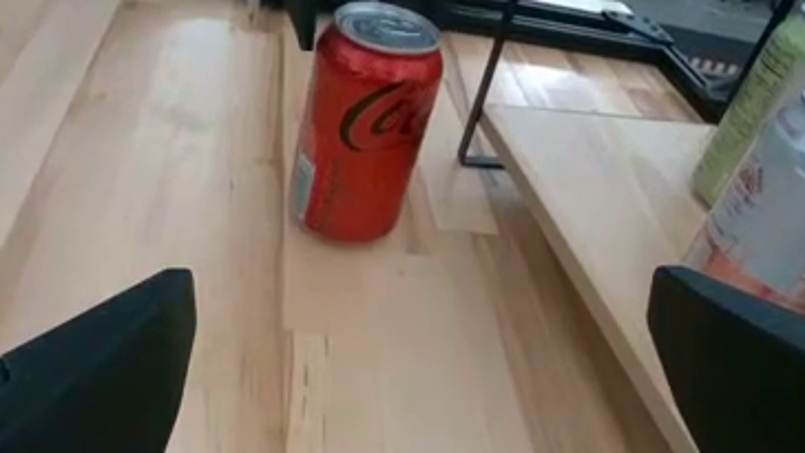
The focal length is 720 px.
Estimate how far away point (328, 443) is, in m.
0.30
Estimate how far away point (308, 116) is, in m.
0.38
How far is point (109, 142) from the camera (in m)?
0.44
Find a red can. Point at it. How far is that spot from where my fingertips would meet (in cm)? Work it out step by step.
Where the fingertips would meet: pixel (437, 290), depth ~ 10.9 cm
Red can: pixel (377, 76), depth ~ 34.0 cm
Forward = object depth - fingertip depth = 34.0 - 10.9 = 23.1 cm
Right of the fingertips ~ -0.6 cm
Down from the fingertips ~ -6.2 cm
Straight-line distance = sqrt(forward**2 + right**2 + down**2) = sqrt(23.1**2 + (-0.6)**2 + (-6.2)**2) = 23.9 cm
